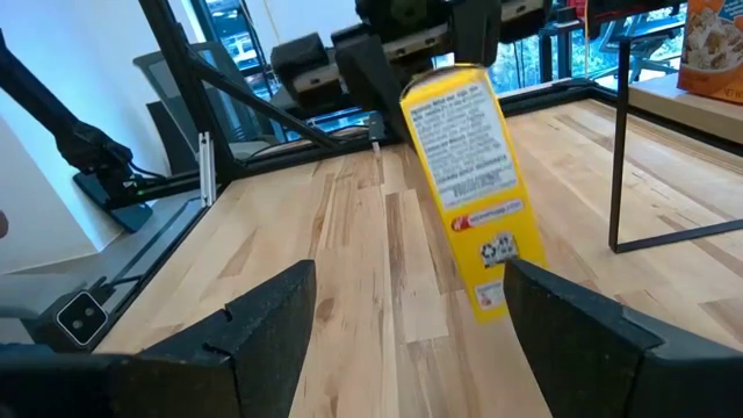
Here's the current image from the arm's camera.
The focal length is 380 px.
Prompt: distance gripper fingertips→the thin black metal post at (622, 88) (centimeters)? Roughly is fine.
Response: about 25 centimeters

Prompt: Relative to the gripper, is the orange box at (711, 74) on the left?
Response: no

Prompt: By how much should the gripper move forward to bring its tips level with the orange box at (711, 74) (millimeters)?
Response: about 128 millimeters

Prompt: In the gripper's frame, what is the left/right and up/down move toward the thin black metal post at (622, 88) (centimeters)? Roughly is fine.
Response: right 17 centimeters, up 4 centimeters

